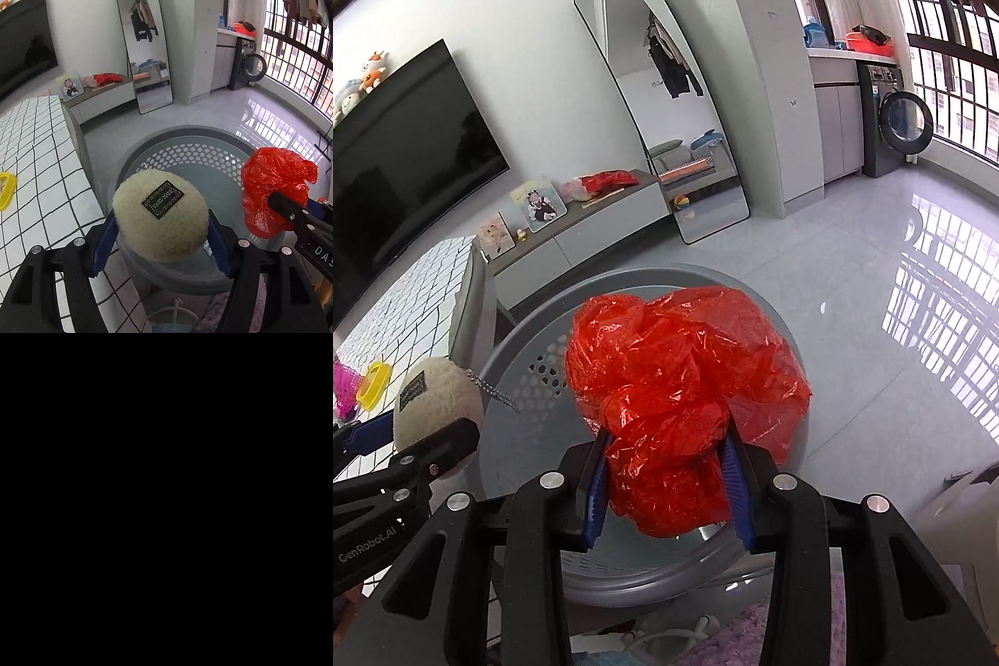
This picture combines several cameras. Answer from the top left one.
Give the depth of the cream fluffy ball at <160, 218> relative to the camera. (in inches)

The cream fluffy ball at <160, 218> is at a depth of 3.7 inches.

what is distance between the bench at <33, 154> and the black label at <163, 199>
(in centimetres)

The estimated distance from the black label at <163, 199> to the bench at <33, 154> is 26.0 centimetres.

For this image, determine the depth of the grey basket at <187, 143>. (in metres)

The range from the camera to the grey basket at <187, 143> is 0.296 metres.

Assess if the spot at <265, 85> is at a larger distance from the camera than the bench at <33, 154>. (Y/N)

Y

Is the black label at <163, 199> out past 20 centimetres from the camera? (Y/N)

N

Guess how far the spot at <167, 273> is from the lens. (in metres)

Relative to the camera, the spot at <167, 273> sits at a depth of 0.143 metres.

